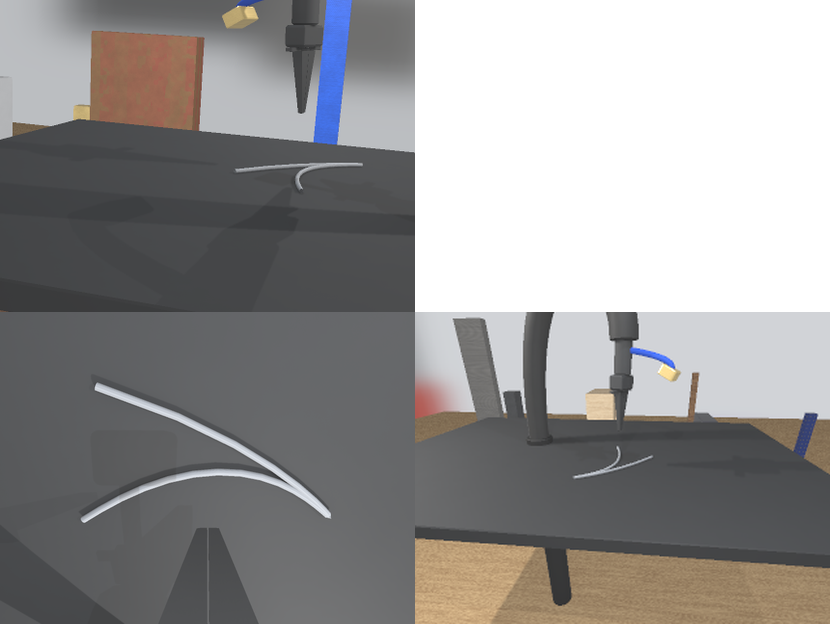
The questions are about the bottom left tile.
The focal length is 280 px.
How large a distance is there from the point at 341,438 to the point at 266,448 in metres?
0.069

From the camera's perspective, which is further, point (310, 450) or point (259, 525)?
point (259, 525)

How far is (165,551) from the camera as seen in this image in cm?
31.0

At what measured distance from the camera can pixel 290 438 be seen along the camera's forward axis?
25.2 cm

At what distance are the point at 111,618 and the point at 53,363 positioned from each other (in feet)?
1.019

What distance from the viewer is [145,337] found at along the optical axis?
20.8 centimetres

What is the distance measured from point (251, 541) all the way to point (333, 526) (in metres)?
0.089

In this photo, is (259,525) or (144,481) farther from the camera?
(259,525)

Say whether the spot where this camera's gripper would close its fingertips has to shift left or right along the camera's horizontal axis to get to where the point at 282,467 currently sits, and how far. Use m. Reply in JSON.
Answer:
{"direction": "right", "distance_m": 0.071}

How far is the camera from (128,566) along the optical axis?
318 millimetres

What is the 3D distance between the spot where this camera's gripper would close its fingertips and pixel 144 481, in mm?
115

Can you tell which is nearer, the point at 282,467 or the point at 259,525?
the point at 282,467

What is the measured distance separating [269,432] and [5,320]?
8.57 inches

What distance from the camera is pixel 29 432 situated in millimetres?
240

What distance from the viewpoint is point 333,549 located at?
1.043 feet

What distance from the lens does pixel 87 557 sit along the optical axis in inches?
12.18

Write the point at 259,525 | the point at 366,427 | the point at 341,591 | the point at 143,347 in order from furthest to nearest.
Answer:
the point at 341,591 > the point at 259,525 > the point at 366,427 > the point at 143,347

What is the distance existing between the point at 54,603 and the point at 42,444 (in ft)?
0.706

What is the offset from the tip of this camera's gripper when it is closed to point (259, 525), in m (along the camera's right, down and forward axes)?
(0.055, 0.022, 0.125)

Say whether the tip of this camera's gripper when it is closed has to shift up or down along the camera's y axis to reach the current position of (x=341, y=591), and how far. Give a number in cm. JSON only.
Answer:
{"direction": "down", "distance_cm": 11.7}

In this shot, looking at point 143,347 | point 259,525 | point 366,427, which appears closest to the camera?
point 143,347

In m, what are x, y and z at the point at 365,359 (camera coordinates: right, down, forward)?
(0.125, -0.086, 0.222)

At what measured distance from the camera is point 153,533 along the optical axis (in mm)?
297

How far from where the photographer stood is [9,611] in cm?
34.7

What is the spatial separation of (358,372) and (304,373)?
0.147 ft

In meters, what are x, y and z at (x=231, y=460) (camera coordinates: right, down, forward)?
(0.023, -0.007, 0.260)

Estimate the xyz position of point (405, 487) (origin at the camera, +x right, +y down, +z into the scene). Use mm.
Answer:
(199, 19, 281)
